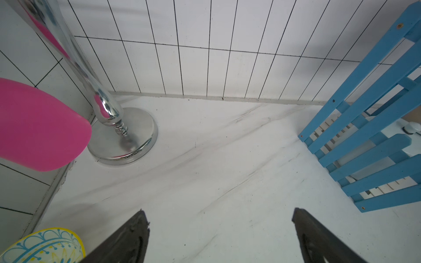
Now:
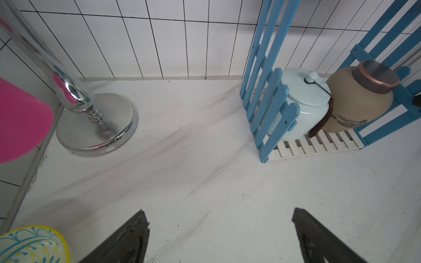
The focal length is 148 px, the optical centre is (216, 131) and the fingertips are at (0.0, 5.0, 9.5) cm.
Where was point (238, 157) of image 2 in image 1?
[249, 181]
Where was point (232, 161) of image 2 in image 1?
[243, 184]
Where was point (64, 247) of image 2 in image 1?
[81, 252]
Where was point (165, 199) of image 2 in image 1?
[174, 216]
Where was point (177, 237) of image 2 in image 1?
[183, 257]
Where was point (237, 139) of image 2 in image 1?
[249, 162]
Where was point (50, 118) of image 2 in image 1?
[87, 133]
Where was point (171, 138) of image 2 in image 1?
[186, 155]
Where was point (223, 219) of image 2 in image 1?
[230, 245]
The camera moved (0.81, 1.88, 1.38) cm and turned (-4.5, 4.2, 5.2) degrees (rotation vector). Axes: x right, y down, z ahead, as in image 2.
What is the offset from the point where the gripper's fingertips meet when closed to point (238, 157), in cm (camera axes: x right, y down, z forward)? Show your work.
Match in image 1: (249, 181)
Lens distortion: small
Without the rotation = (249, 181) rotated by (4.5, -4.2, -5.2) degrees = (241, 165)
Parallax in y = 165 - 157 = 8 px, too small to triangulate
Depth ≈ 33.2 cm
Right of the camera ≈ 4.9 cm
Down from the camera ≈ 5.5 cm
Offset = (right, down, depth) - fingertips = (4.9, 5.5, 33.2) - (0.0, 5.0, 9.5) = (4.9, 0.5, 23.7) cm
Between the fingers? no
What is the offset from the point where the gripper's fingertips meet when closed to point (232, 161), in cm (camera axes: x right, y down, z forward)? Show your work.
Match in image 1: (243, 184)
Lens distortion: small
Without the rotation = (243, 184) rotated by (4.5, -4.2, -5.2) degrees = (235, 169)
Parallax in y = 169 - 161 = 8 px, too small to triangulate
Depth ≈ 32.6 cm
Right of the camera ≈ 3.5 cm
Down from the camera ≈ 6.1 cm
Offset = (right, down, depth) - fingertips = (3.5, 6.1, 32.6) - (0.0, 5.0, 9.5) = (3.5, 1.1, 23.1) cm
Between the fingers? no
